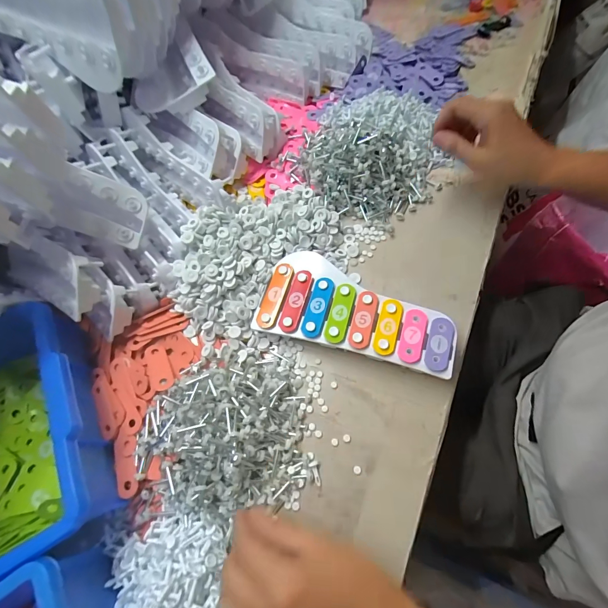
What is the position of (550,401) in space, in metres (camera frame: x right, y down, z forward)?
(0.256, 0.102, 0.339)

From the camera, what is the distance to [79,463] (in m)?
0.303

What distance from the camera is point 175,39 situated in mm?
446

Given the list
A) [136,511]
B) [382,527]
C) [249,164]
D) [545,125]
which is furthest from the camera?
[545,125]

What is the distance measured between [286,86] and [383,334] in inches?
18.55

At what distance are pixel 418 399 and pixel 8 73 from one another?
0.703 metres

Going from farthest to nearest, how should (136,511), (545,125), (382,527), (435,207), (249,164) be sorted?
(545,125) > (249,164) > (435,207) > (136,511) > (382,527)

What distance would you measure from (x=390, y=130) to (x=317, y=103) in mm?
164

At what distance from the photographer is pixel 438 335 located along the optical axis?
345mm

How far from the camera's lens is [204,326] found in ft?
1.314

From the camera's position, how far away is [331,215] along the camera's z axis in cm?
44.1

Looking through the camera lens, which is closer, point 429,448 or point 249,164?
point 429,448

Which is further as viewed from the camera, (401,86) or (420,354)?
(401,86)

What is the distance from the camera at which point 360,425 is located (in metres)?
0.356

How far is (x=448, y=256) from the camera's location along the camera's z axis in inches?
16.76

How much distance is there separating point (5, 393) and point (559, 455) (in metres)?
0.612

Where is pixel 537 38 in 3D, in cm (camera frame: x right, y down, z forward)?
(43.3, -49.2, 60.4)

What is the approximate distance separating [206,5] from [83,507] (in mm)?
645

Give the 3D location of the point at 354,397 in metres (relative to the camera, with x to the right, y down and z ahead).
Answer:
(0.057, 0.106, 0.369)

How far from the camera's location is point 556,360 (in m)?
0.358

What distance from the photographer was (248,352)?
0.397 m

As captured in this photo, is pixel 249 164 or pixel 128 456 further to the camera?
pixel 249 164

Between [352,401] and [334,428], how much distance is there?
0.035 m
